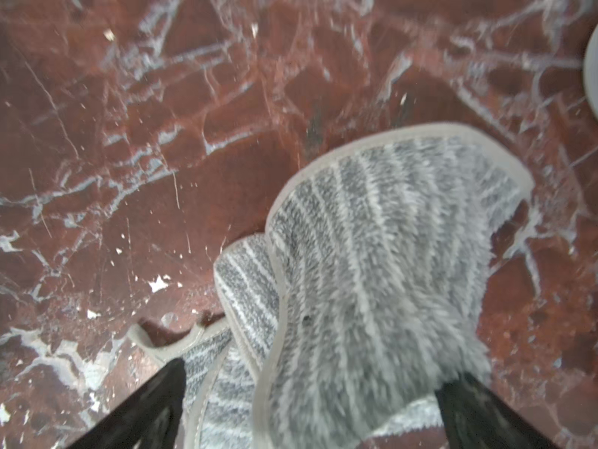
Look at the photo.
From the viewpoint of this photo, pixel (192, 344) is 16.9 cm away.
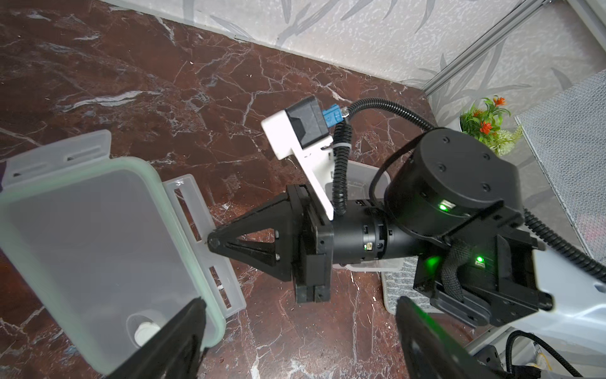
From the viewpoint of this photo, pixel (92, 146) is 15.1 cm away.
